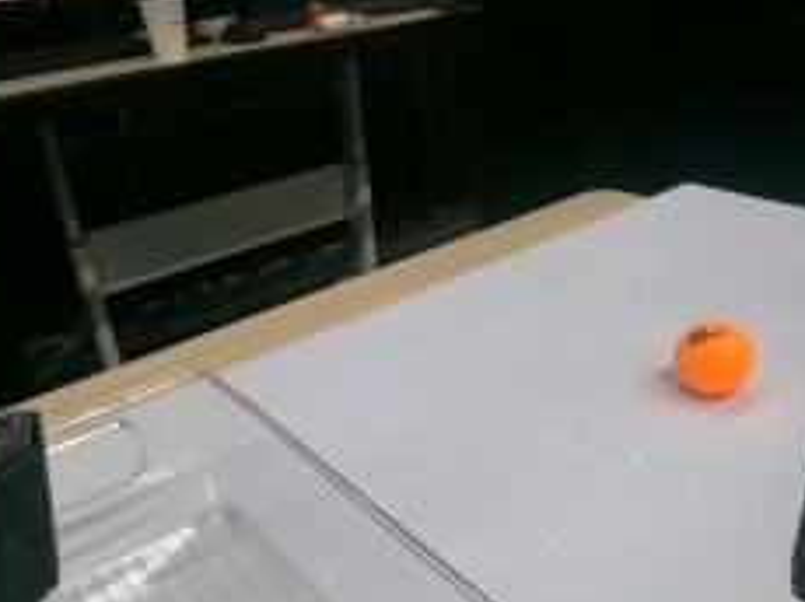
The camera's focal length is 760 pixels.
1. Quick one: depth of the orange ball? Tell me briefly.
The depth of the orange ball is 399 mm.
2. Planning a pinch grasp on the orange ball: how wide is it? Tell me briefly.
The true width of the orange ball is 39 mm.
